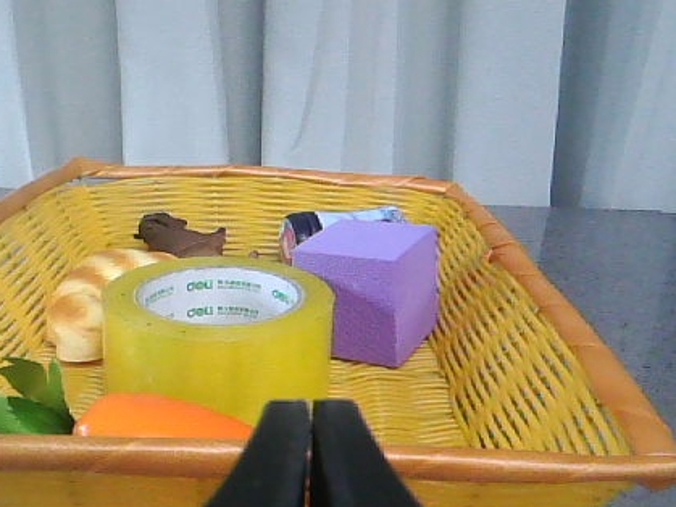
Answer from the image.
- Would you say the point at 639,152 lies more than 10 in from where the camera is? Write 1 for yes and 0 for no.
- 1
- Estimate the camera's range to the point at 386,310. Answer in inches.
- Estimated at 15.7 in.
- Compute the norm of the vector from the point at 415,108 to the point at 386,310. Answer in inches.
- Close to 14.2 in.
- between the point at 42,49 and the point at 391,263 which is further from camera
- The point at 42,49, by depth.
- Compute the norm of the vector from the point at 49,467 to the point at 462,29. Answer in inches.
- Somewhere around 22.4 in.
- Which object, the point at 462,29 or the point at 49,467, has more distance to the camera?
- Farther: the point at 462,29
